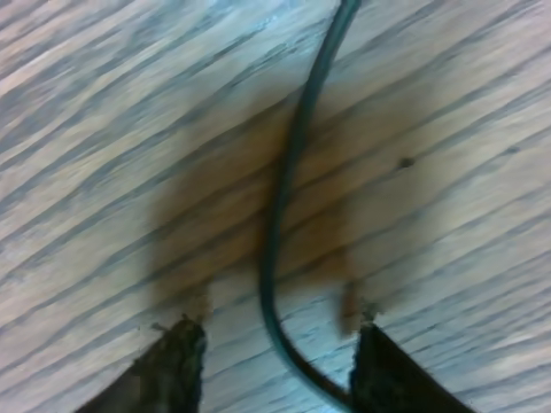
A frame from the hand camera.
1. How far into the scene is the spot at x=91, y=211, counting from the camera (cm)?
10.0 cm from the camera.
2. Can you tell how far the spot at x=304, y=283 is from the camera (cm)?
10.1 cm, roughly.
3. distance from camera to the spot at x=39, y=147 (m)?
Close to 0.096 m.
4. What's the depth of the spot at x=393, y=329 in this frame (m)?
Somewhere near 0.103 m.
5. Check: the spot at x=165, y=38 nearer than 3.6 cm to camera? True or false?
false
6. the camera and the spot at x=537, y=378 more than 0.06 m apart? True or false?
true
